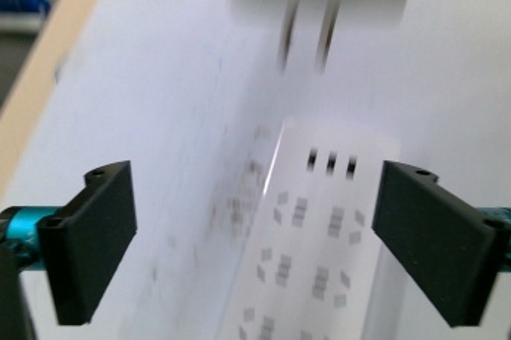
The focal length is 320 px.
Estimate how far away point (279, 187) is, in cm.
24.5
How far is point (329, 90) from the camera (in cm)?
29.7
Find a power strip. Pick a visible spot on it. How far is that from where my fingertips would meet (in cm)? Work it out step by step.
Where the fingertips would meet: at (254, 197), depth ≈ 11.4 cm
Power strip: at (296, 306), depth ≈ 21.1 cm
Ahead = object depth - fingertip depth = 21.1 - 11.4 = 9.7 cm
Right of the fingertips ≈ 3.7 cm
Down from the fingertips ≈ 7.9 cm
Straight-line distance = √(ahead² + right² + down²) = √(9.7² + 3.7² + 7.9²) = 13.0 cm
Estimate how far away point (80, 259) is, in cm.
7.3
